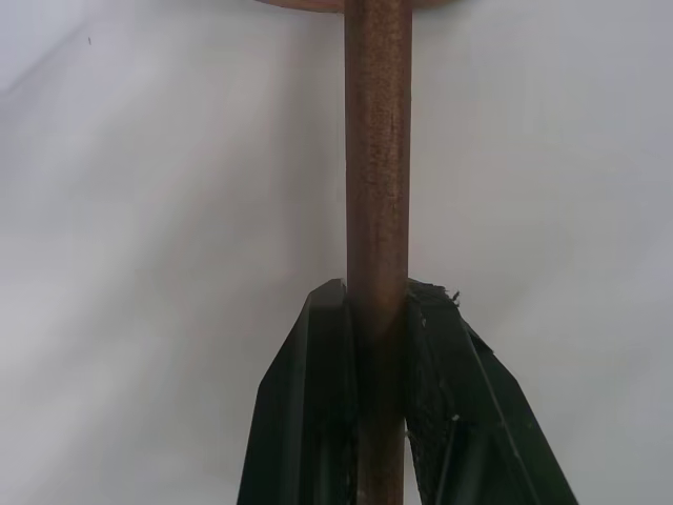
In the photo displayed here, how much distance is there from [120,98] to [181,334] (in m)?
0.06

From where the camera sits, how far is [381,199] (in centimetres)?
7.5

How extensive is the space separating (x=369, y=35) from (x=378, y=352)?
2.27 inches

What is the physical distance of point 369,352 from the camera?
80 millimetres

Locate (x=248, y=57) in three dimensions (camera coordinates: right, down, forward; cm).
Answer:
(-2.2, -4.9, 10.3)

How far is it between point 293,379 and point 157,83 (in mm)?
83

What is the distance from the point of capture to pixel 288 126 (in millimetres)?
103

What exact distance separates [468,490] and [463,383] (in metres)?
0.02

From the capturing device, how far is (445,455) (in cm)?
6.1

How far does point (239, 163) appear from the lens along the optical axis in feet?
0.34

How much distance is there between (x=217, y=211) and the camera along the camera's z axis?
106mm

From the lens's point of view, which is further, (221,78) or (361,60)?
(221,78)

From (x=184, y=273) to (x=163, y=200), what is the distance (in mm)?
19

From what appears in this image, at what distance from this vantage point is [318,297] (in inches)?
3.18

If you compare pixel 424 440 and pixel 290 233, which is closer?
pixel 424 440

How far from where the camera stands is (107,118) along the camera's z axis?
105mm

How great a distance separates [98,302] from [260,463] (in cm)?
7.5

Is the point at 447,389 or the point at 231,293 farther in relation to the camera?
the point at 231,293

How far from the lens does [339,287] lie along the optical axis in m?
0.09

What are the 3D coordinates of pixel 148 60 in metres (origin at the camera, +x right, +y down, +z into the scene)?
(-0.047, -0.049, 0.104)

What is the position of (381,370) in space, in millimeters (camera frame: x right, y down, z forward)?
(9, 23, 80)
